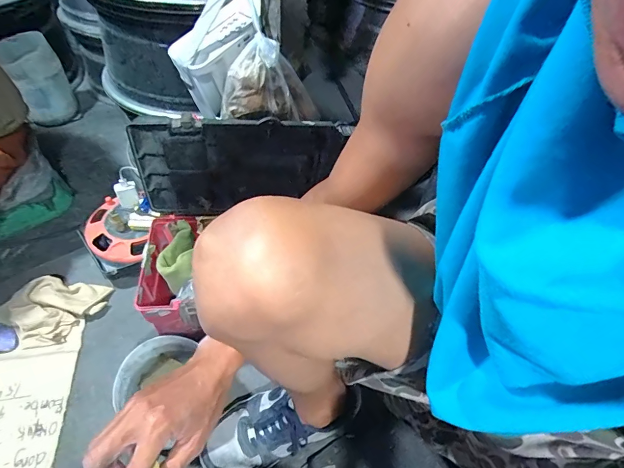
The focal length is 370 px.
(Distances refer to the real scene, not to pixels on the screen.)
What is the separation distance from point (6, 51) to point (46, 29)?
368 mm

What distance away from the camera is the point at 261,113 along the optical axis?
22.86 inches

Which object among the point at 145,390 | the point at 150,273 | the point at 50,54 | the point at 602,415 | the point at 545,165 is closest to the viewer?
the point at 545,165

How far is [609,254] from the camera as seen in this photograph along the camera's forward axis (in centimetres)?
16.1

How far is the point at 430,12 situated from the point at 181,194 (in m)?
0.55

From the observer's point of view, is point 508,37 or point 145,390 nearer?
point 508,37

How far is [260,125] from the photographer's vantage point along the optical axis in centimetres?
55.5

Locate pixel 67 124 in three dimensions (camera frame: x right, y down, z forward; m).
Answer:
(-0.784, -0.351, 1.126)

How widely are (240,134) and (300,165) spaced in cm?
12.9

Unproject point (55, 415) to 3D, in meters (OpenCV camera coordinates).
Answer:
(-0.430, 0.303, 0.589)

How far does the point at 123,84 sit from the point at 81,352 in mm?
585

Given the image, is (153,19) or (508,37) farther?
(153,19)

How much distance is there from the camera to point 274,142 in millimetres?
595

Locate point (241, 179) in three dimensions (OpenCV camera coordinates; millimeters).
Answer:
(-128, -97, 648)

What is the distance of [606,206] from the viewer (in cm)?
16.9

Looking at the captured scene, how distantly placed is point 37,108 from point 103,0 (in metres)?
0.58

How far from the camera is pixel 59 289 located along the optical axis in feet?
2.31

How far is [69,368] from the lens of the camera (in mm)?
640

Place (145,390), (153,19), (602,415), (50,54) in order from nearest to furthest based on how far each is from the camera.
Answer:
(602,415) < (145,390) < (153,19) < (50,54)

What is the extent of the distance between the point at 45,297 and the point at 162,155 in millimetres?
381

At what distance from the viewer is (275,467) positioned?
1.881 feet

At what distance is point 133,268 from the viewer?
0.76 metres

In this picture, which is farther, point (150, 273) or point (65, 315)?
point (65, 315)
